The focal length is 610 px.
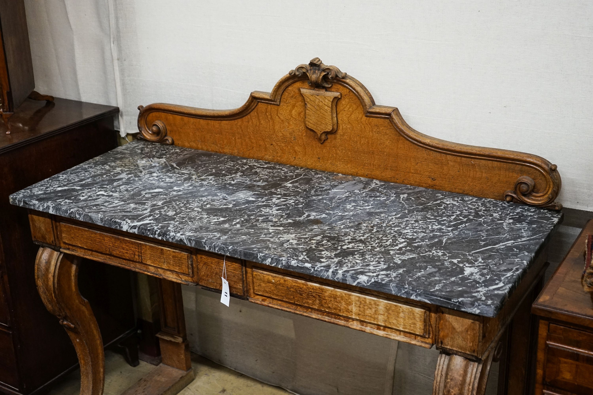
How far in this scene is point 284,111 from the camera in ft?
6.60

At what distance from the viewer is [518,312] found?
1767 millimetres

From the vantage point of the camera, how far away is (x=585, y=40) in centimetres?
158

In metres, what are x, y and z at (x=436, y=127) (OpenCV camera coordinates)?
(0.42, -0.21, 1.84)

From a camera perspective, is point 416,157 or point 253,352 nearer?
point 416,157

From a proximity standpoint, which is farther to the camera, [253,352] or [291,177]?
[253,352]

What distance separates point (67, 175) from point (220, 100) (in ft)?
1.91

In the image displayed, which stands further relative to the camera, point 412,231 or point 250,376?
point 250,376

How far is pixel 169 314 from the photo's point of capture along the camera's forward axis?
249 cm

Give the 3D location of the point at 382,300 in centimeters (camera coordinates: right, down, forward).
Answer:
(19, 23, 139)

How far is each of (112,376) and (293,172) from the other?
1253 mm

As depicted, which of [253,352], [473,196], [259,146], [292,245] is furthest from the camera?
[253,352]

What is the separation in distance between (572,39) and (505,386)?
1.05 metres

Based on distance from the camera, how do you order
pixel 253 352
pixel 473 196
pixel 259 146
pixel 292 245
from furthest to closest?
pixel 253 352, pixel 259 146, pixel 473 196, pixel 292 245

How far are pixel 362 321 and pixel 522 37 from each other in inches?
34.7

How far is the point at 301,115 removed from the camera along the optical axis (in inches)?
78.2

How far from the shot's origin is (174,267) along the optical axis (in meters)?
1.66

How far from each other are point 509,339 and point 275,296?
78 centimetres

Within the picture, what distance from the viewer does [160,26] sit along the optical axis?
2.21m

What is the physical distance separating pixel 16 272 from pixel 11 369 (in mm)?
369

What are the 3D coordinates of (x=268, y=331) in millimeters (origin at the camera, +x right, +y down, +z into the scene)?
(-111, 536, 2436)

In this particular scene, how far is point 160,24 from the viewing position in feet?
7.23

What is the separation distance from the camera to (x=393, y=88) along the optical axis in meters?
1.87
